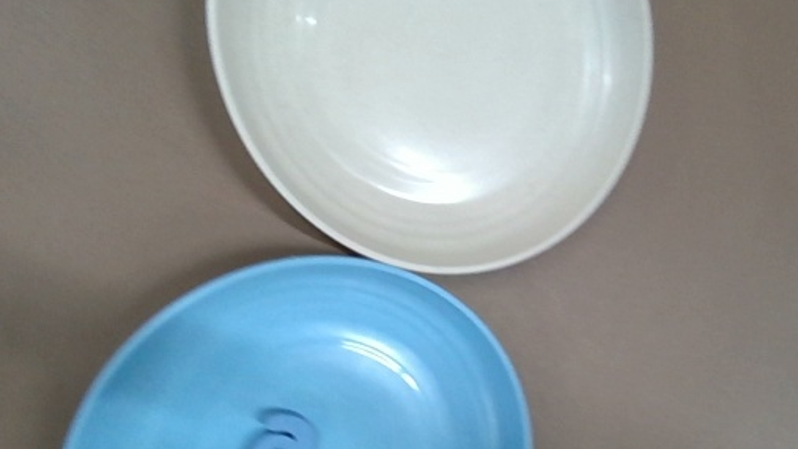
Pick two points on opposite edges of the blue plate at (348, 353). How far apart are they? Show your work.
Physical size ≈ 17.8 cm
Opposite edges: (68, 436), (515, 374)
Size in the image = sqrt((515 - 68)^2 + (436 - 374)^2) = 451 px
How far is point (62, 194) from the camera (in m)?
0.228
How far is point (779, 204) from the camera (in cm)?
35.8
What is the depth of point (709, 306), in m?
0.349
